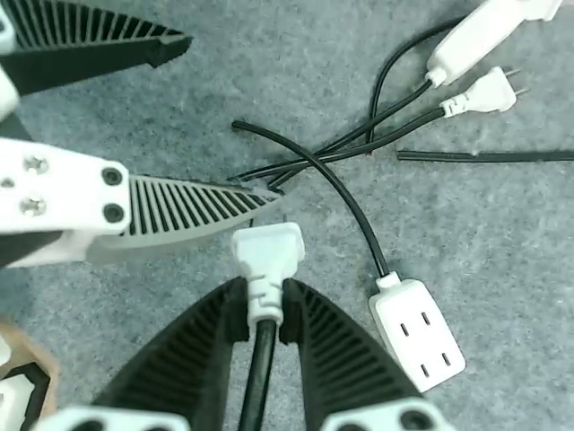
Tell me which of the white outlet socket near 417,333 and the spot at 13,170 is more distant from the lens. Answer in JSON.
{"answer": "white outlet socket near 417,333"}
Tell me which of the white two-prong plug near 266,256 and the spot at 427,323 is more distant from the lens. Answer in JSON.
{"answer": "spot at 427,323"}
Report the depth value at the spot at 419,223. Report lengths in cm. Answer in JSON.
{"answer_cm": 22.1}
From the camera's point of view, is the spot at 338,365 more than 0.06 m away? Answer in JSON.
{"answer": true}
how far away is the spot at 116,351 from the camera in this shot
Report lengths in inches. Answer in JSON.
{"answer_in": 8.2}
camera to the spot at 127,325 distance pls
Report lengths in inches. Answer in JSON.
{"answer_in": 8.3}
